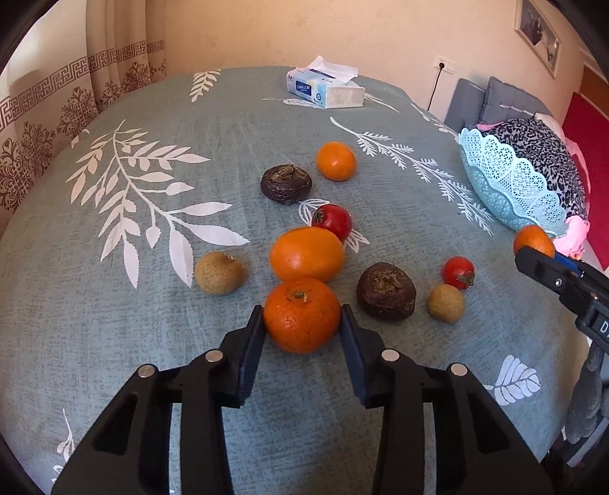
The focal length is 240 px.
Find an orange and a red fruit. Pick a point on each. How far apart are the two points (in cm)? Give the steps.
Orange: pixel (301, 313), depth ≈ 10.4 cm
Red fruit: pixel (330, 217), depth ≈ 15.8 cm
Gap across the image ≈ 5.5 cm
Depth gap = 15.8 − 10.4 = 5.4 cm
Total distance = √(gap across the image² + depth gap²) = √(5.5² + 5.4²) = 7.7 cm
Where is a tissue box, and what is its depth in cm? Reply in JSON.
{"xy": [311, 85], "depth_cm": 32.2}
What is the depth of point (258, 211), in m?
0.183
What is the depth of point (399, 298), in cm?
12.6
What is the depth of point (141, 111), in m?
0.303
